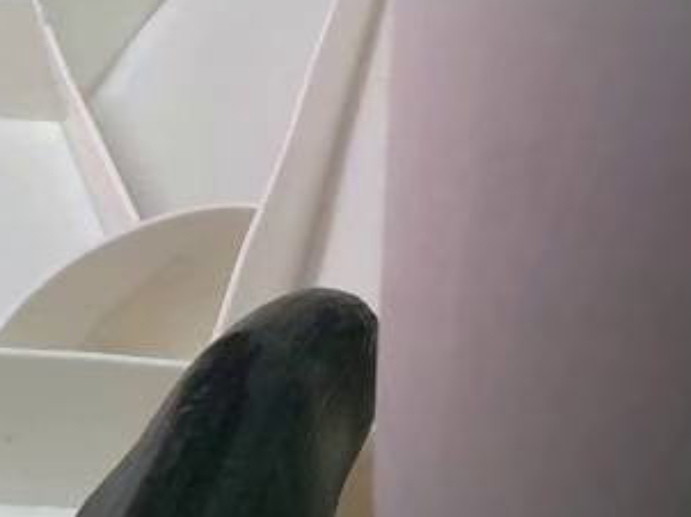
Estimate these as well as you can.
- please estimate depth for the point at [591, 81]
[millimetres] Just the number.
= 48
- What distance is the point at [346, 472] from the camera at, in millimetres? Just the number.
= 76
- Does the point at [335, 438] fall at a range of less than 90 millimeters from the camera? True or false?
= True.
- Tell me the distance from the camera to the point at [307, 426]. [millimetres] Just the number.
= 71
- What's the range from the camera to the point at [346, 458], in millimetres? Just the number.
= 76
- How far is the point at [346, 472] to the point at [396, 470], in millimetres? Just the number.
= 16
- At what distance from the camera does the point at [396, 470] appear, in millimetres? Just the number.
= 61
- Kindly provide the distance between the point at [307, 426] and the point at [346, 458]. [millimetres] Just the number.
= 7
